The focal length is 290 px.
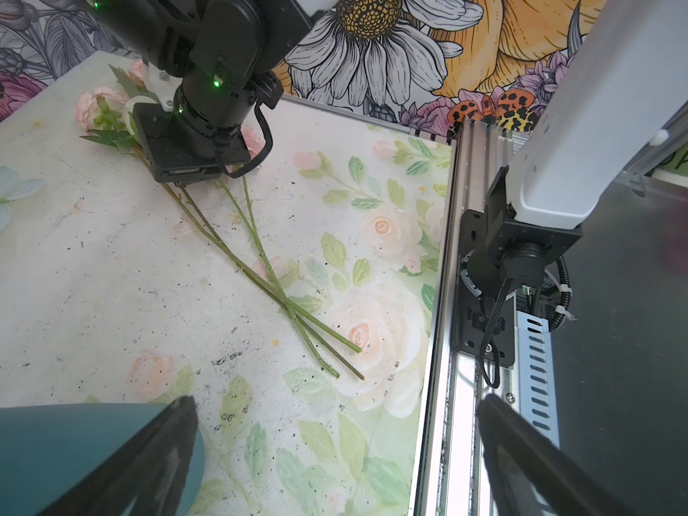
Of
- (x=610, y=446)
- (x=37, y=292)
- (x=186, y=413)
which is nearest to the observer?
(x=186, y=413)

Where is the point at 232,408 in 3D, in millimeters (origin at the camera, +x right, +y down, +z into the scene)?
(-113, 142, 295)

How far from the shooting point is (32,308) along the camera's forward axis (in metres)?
0.322

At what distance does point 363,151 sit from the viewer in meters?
0.480

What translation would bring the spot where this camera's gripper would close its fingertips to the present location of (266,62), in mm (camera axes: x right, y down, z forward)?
(-53, -177, 104)

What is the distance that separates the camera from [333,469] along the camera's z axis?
0.279m

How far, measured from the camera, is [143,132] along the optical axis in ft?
0.877

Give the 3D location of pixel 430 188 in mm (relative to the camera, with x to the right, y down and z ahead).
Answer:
(136, -103, 455)

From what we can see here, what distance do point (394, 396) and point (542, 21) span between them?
511 millimetres

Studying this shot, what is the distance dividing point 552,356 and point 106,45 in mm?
940

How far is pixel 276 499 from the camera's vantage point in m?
0.265

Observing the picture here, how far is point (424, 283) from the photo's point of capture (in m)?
0.379

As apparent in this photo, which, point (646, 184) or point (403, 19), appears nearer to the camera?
point (403, 19)

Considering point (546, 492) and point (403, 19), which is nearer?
point (546, 492)

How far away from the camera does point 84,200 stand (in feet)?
1.285

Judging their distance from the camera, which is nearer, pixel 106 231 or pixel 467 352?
pixel 467 352

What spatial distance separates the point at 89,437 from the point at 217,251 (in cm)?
24.4

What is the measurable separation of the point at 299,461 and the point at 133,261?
0.292 m

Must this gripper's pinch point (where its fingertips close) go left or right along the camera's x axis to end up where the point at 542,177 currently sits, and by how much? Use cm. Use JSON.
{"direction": "right", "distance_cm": 15.5}

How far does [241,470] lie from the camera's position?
273 millimetres

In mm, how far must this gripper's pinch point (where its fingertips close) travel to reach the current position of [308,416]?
228

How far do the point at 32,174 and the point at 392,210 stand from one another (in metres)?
0.521

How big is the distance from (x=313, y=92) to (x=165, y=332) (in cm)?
49.7

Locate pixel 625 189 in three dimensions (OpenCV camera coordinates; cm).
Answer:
(47.0, -10.7, 48.7)

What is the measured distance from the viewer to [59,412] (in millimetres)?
150

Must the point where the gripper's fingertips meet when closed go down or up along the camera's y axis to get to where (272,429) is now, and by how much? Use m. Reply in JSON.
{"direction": "down", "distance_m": 0.110}

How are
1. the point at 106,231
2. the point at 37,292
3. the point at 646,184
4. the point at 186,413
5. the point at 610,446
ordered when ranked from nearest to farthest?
1. the point at 186,413
2. the point at 610,446
3. the point at 37,292
4. the point at 106,231
5. the point at 646,184
